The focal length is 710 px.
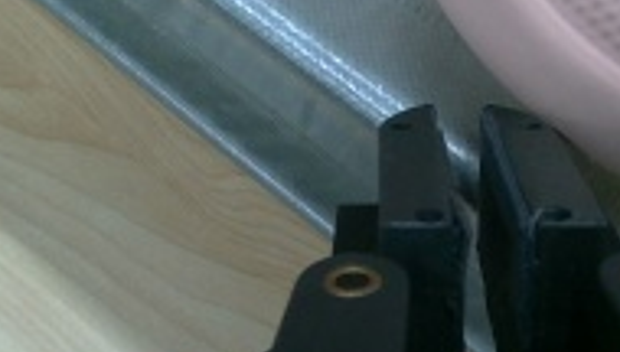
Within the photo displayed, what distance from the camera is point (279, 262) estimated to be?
11.99 inches

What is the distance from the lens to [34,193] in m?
0.324

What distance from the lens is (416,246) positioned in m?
0.076

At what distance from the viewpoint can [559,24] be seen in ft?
0.330

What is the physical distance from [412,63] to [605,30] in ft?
0.101

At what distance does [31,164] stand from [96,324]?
0.077 m

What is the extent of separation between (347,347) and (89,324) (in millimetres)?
264

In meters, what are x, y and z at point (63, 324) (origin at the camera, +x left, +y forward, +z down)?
(0.098, 0.307, 0.059)

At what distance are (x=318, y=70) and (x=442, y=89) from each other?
2.9 cm

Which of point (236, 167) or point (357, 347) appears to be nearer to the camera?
point (357, 347)

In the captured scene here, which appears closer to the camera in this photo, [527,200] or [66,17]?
[527,200]

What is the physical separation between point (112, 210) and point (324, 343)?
0.268 m

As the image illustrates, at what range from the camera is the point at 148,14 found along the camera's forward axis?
0.340 meters

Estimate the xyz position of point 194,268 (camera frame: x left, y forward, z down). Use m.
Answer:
(0.046, 0.308, 0.038)

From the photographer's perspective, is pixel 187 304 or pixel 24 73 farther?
pixel 24 73

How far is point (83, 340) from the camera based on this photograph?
0.999ft

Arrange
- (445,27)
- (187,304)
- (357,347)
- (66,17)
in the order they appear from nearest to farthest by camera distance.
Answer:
(357,347), (445,27), (187,304), (66,17)

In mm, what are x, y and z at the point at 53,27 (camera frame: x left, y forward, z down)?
(119, 346, -71)

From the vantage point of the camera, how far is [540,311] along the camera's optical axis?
75 mm

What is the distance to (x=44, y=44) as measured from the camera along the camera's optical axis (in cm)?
34.4

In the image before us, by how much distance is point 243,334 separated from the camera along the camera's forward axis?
0.978 ft

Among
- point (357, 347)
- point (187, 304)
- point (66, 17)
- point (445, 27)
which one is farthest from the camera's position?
point (66, 17)

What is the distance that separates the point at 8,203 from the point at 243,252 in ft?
0.342
